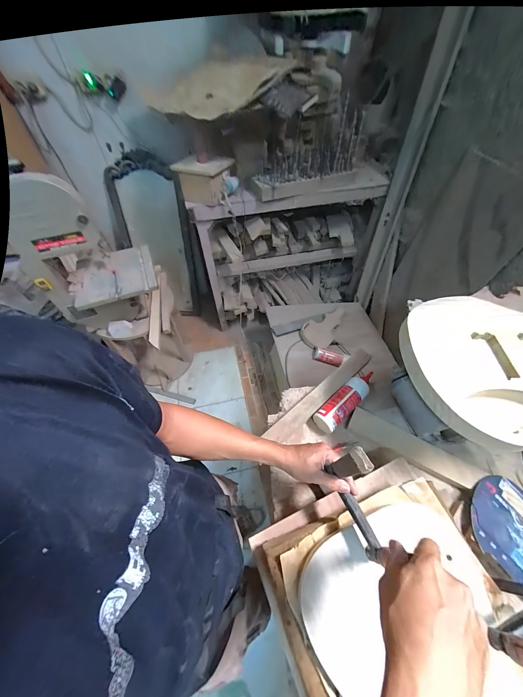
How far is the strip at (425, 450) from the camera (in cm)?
66.6
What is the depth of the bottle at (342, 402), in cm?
73.0
